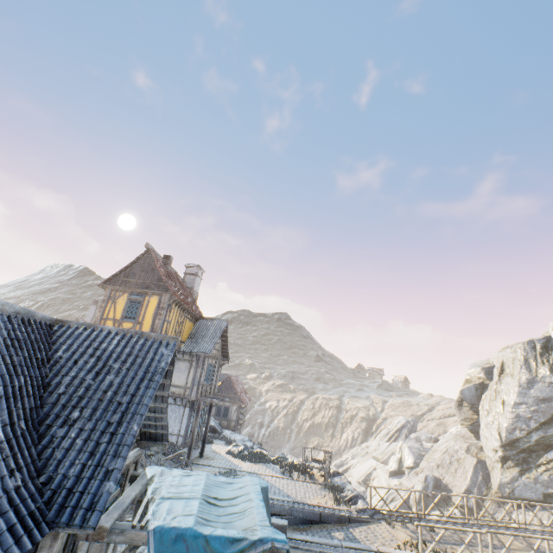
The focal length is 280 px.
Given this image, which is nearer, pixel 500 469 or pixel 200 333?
pixel 200 333

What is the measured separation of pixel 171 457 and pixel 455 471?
32748 millimetres

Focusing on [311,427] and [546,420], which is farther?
[311,427]

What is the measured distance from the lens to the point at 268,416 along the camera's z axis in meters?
62.2

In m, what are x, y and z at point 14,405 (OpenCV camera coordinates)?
(-4.36, 2.15, 4.60)

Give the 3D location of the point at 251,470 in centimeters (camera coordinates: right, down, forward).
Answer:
(-169, 1327, 1892)

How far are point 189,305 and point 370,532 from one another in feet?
52.6

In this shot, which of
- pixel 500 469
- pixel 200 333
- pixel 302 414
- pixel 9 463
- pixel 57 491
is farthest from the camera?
pixel 302 414

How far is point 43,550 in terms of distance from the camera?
4.14 metres

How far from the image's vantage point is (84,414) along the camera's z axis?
17.3 ft

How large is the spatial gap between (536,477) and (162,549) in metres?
32.5

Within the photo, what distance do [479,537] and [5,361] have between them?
16.7 m

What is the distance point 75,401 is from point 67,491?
1644 mm

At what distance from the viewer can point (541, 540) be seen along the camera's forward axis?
1121 centimetres

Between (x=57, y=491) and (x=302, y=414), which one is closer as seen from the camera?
(x=57, y=491)

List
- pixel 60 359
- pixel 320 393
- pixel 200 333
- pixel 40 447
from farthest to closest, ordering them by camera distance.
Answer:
1. pixel 320 393
2. pixel 200 333
3. pixel 60 359
4. pixel 40 447

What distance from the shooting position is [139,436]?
8.22m

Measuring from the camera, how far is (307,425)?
5931 cm

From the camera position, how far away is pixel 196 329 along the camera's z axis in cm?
2173

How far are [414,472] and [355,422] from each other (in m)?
25.7

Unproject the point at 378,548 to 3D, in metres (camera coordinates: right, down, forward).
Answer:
(4.05, 10.85, 11.04)

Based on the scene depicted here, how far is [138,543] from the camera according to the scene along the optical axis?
470 centimetres

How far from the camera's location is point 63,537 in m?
4.34
